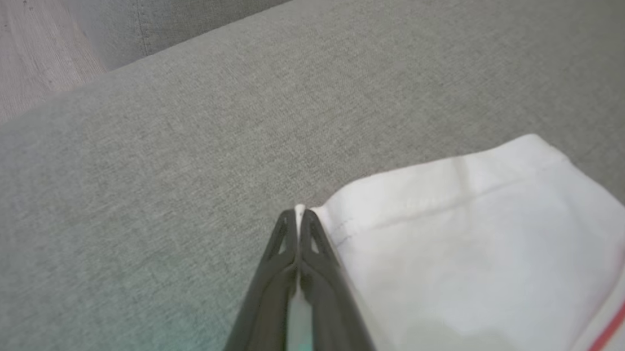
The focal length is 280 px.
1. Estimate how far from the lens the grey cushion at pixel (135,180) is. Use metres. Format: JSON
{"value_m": 0.11}
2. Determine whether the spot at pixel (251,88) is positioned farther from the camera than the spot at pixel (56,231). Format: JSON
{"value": true}
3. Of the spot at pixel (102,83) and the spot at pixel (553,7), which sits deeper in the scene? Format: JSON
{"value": "spot at pixel (553,7)"}
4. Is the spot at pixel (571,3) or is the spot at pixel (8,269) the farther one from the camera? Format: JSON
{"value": "spot at pixel (571,3)"}
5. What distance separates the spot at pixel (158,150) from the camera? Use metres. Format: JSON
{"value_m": 0.12}
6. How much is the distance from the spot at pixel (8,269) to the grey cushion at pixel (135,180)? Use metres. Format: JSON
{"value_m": 0.06}
